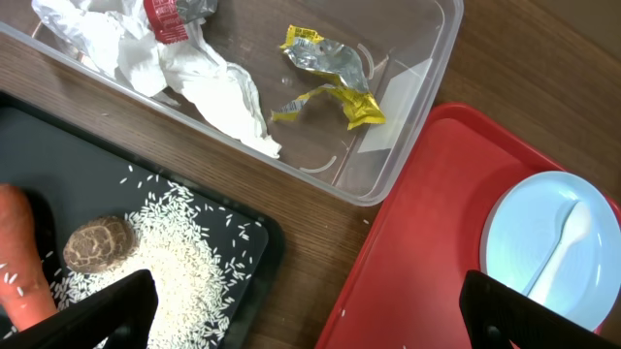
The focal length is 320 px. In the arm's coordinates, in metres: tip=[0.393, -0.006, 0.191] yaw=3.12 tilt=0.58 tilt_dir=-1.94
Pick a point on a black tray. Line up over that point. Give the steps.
Black tray: at (68, 166)
Spot straight below the gripper: (262, 230)
Error right in the picture ~ -0.160 m
Error up in the picture ~ 0.055 m
Picture right, in the arm's axes = (cos(yaw), sin(yaw)) = (cos(3.12), sin(3.12)) = (-1.000, 0.022)
Picture up, in the arm's axes = (-sin(yaw), cos(yaw)) = (-0.022, -1.000)
Move = error right * picture right + error up * picture up = -0.160 * (-1.000, 0.022) + 0.055 * (-0.022, -1.000) = (0.159, -0.059) m
Goal = tip + move = (0.393, -0.006) + (0.159, -0.059) = (0.552, -0.065) m
Length of the move = sqrt(0.159**2 + (-0.059)**2) = 0.170 m
Lined up before the move (within 0.02 m)? 0.170 >= 0.02, so no
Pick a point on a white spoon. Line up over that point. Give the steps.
White spoon: at (576, 228)
Spot straight below the gripper: (262, 230)
Error right in the picture ~ 0.359 m
Error up in the picture ~ -0.001 m
Picture right, in the arm's axes = (cos(yaw), sin(yaw)) = (cos(3.12), sin(3.12)) = (-1.000, 0.022)
Picture up, in the arm's axes = (-sin(yaw), cos(yaw)) = (-0.022, -1.000)
Move = error right * picture right + error up * picture up = 0.359 * (-1.000, 0.022) + (-0.001) * (-0.022, -1.000) = (-0.359, 0.009) m
Goal = tip + move = (0.393, -0.006) + (-0.359, 0.009) = (0.034, 0.003) m
Length of the move = sqrt((-0.359)**2 + 0.009**2) = 0.359 m
Lined up before the move (within 0.02 m)? 0.359 >= 0.02, so no
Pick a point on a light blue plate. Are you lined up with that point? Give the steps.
Light blue plate: at (529, 213)
Spot straight below the gripper: (262, 230)
Error right in the picture ~ 0.299 m
Error up in the picture ~ 0.015 m
Picture right, in the arm's axes = (cos(yaw), sin(yaw)) = (cos(3.12), sin(3.12)) = (-1.000, 0.022)
Picture up, in the arm's axes = (-sin(yaw), cos(yaw)) = (-0.022, -1.000)
Move = error right * picture right + error up * picture up = 0.299 * (-1.000, 0.022) + 0.015 * (-0.022, -1.000) = (-0.299, -0.008) m
Goal = tip + move = (0.393, -0.006) + (-0.299, -0.008) = (0.094, -0.014) m
Length of the move = sqrt((-0.299)**2 + (-0.008)**2) = 0.299 m
Lined up (within 0.02 m)? 0.299 >= 0.02, so no
